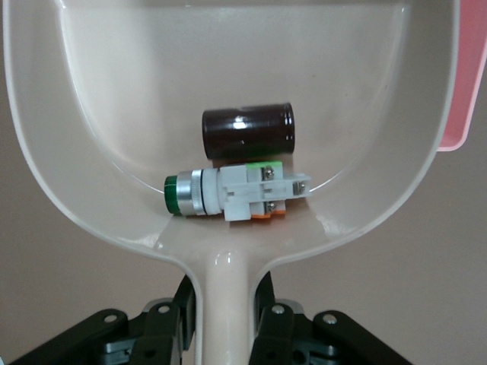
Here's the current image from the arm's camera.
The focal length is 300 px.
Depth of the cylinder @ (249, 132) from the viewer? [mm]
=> 183mm
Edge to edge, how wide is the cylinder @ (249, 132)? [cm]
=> 3.2cm
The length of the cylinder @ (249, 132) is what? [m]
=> 0.056m
